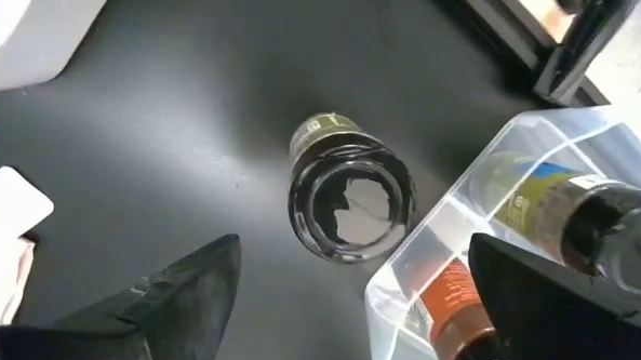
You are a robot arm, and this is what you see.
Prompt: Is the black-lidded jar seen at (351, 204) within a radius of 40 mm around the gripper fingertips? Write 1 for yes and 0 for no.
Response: 1

